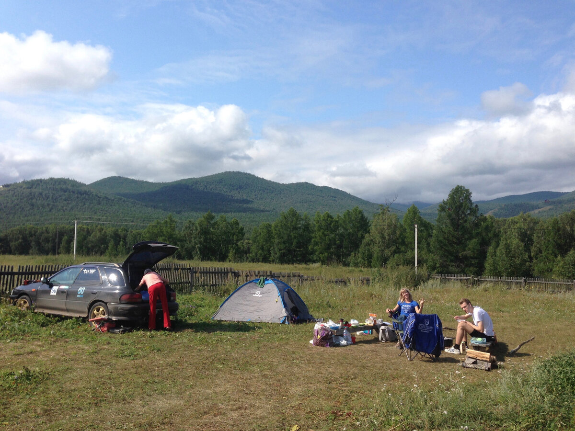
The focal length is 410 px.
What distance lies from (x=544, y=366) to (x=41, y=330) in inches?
368

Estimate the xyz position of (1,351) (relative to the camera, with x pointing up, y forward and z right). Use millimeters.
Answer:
(-2366, 7117, -4968)

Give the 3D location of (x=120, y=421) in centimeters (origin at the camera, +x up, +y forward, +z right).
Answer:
(-223, 445, -181)

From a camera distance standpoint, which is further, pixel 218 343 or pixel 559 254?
pixel 559 254

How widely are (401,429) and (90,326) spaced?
7.55 m

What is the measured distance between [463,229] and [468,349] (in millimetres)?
37977

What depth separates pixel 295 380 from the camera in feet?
20.5

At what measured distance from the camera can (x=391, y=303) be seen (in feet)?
51.5

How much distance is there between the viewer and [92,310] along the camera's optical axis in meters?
9.48

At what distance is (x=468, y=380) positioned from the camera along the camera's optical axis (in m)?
6.49

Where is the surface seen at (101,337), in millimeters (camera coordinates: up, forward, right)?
(-2516, 8430, -3816)

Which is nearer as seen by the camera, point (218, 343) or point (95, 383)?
point (95, 383)

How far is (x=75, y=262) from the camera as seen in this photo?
2459 centimetres

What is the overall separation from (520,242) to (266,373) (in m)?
44.0

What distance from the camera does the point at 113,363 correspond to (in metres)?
6.71

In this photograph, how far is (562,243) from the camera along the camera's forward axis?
44062 millimetres

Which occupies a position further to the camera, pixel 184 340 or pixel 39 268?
pixel 39 268

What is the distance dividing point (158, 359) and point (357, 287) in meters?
13.6

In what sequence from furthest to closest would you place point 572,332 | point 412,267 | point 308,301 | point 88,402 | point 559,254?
point 559,254 → point 412,267 → point 308,301 → point 572,332 → point 88,402

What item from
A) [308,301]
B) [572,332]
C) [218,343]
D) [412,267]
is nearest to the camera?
[218,343]

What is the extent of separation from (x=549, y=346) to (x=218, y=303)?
10.0 metres

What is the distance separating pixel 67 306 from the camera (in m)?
9.83

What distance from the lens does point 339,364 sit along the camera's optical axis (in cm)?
738
